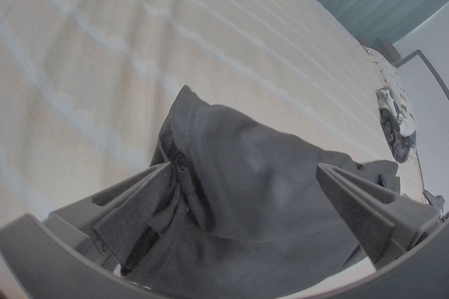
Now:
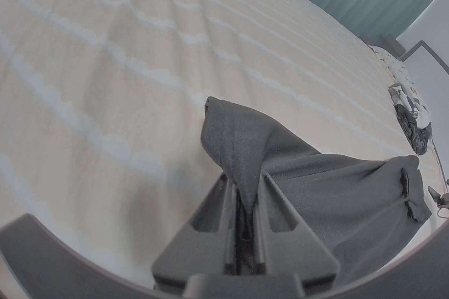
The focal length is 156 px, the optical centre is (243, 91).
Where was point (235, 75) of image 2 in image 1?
[192, 50]
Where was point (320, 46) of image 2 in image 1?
[304, 36]
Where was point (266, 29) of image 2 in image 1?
[244, 11]
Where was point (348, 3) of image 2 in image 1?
[348, 1]
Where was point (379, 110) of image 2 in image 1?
[360, 110]
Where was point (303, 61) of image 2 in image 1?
[279, 47]
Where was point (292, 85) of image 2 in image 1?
[257, 68]
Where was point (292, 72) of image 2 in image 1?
[261, 55]
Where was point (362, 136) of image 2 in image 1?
[333, 132]
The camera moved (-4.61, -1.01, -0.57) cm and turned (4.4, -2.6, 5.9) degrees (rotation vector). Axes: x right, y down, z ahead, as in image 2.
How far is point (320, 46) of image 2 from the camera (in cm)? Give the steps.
In image 1: (304, 36)
Lens distortion: too large to triangulate
Estimated depth ≈ 40.9 cm
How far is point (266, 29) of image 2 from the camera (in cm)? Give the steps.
In image 1: (244, 11)
Lens distortion: too large to triangulate
Estimated depth ≈ 30.4 cm
